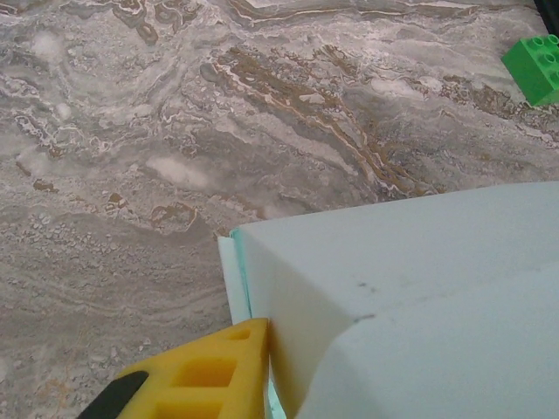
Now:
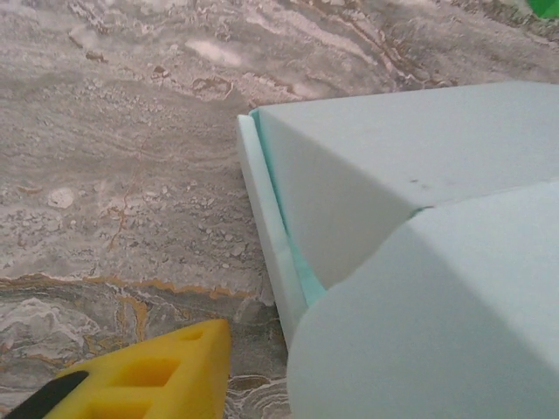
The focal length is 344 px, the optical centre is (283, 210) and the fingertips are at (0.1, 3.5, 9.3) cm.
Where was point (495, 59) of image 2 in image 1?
[486, 159]
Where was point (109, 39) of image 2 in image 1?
[61, 163]
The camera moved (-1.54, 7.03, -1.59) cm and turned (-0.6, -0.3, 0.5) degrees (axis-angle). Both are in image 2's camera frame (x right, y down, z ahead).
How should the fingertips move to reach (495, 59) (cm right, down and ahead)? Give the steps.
In image 1: (486, 159)
Lens distortion: small
Without the rotation = (486, 159) rotated by (0.6, 0.3, -0.5) degrees = (488, 153)
Shift in y = 153 − 59 = 94 px
Pixels from centre = 153 − 210 = -57 px
Depth = (focal length × move down − pixels from centre × move ahead) / shift = (344 × 7.03 − (-57) × (-1.59)) / 94 = (2418.32 − 90.63) / 94 = 2327.69 / 94 = 24.8 cm
Right of the camera ≈ 15.5 cm
Down from the camera ≈ -11.0 cm
From the fingertips = (right, down, depth) − fingertips = (15.5, -11.0, 24.8) − (0.1, 3.5, 9.3) = (15.4, -14.5, 15.5) cm
If I closed now, would that point be between the fingertips? no
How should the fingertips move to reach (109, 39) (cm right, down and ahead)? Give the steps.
In image 1: (61, 163)
Lens distortion: small
Without the rotation = (61, 163) rotated by (0.6, 0.3, -0.5) degrees = (63, 161)
Shift in y = 161 − 39 = 122 px
Pixels from centre = 161 − 210 = -49 px
Depth = (focal length × move down − pixels from centre × move ahead) / shift = (344 × 7.03 − (-49) × (-1.59)) / 122 = (2418.32 − 77.91) / 122 = 2340.41 / 122 = 19.2 cm
Right of the camera ≈ -9.9 cm
Down from the camera ≈ -9.6 cm
From the fingertips = (right, down, depth) − fingertips = (-9.9, -9.6, 19.2) − (0.1, 3.5, 9.3) = (-10.0, -13.1, 9.9) cm
If I closed now, would that point be between the fingertips? no
